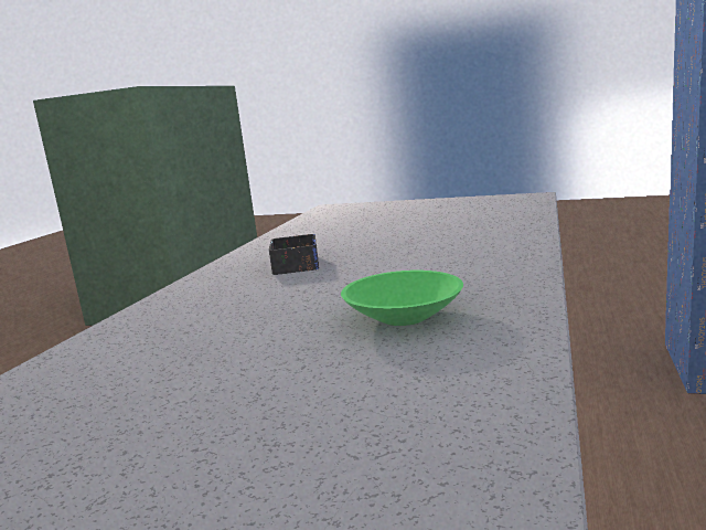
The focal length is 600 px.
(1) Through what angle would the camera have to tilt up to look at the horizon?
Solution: 15°
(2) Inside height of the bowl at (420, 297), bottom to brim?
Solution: 3 centimeters
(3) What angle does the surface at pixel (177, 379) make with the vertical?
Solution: 90°
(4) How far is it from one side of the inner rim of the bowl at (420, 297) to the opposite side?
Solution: 11 centimeters
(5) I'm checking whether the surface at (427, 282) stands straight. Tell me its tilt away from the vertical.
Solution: 45°
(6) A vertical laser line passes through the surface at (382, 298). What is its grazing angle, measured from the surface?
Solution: 54°
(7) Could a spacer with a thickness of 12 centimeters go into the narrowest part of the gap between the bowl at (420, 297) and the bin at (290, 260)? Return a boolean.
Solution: true
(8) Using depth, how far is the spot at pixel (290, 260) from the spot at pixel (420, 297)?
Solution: 24 centimeters
